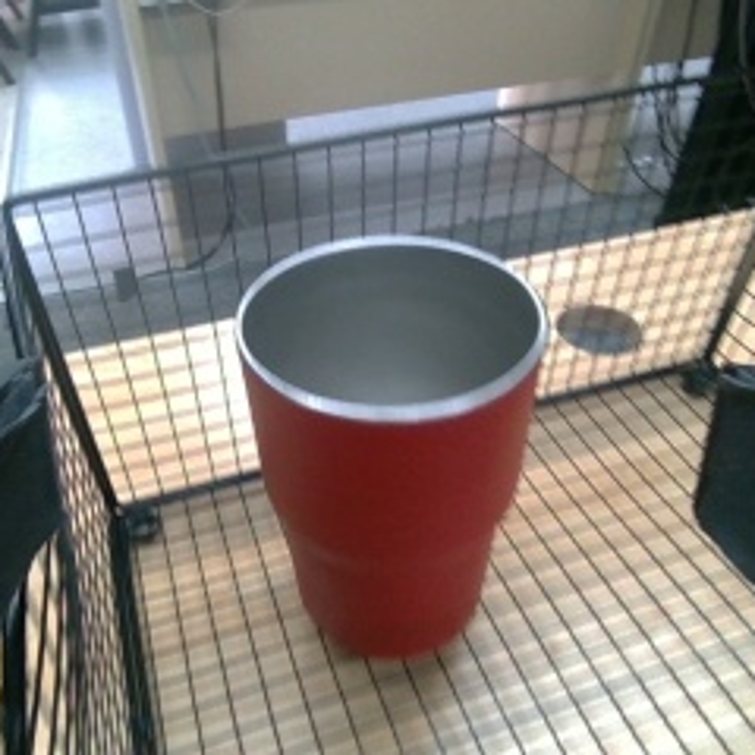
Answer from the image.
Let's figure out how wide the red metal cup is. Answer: 7.1 cm
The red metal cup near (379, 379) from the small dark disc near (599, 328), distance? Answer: 22.0 cm
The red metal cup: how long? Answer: 14.7 cm
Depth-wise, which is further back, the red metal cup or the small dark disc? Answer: the small dark disc
